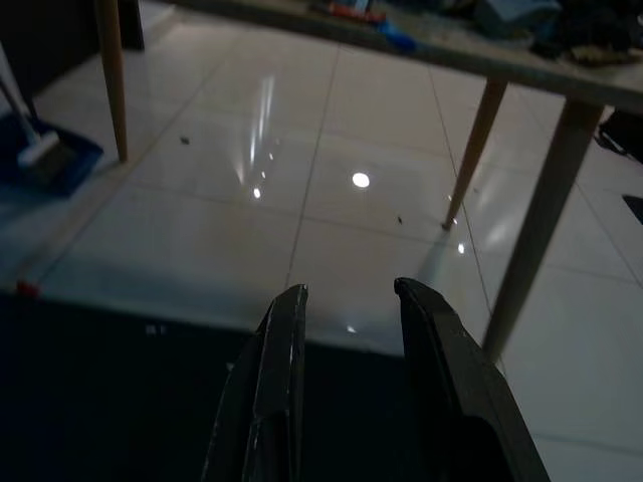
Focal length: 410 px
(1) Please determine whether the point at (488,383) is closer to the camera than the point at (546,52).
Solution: Yes
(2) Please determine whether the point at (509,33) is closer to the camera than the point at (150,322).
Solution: Yes
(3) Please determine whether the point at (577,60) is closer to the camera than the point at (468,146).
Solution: Yes
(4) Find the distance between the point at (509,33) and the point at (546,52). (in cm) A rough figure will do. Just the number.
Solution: 5
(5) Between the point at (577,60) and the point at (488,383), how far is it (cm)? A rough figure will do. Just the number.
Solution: 51
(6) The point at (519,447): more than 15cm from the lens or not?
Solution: No
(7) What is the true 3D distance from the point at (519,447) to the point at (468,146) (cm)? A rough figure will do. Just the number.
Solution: 113
